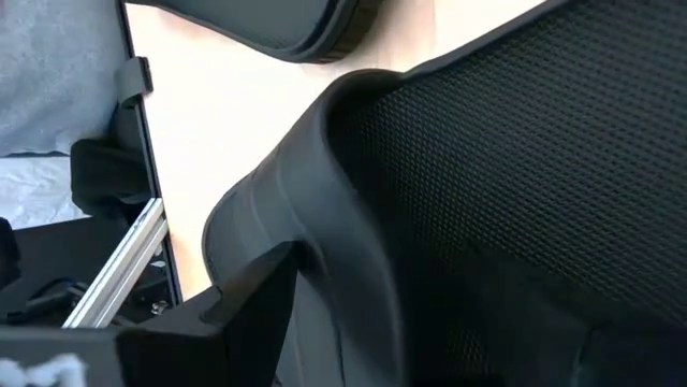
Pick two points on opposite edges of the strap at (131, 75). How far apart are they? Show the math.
Physical span ≈ 3.0 cm
Edges: (128, 59), (137, 101)
Span in pixels = √((137 − 128)² + (101 − 59)²) = 43 px
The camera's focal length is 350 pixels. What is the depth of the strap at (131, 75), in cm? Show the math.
Distance = focal length × physical span / span in pixels = 350 × 3.0 / 43 = 24.4 cm
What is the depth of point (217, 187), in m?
0.221
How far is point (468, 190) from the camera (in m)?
0.100
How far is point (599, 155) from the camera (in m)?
0.086
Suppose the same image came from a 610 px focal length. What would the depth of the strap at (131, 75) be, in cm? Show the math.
Distance = focal length × physical span / span in pixels = 610 × 3.0 / 43 = 42.6 cm
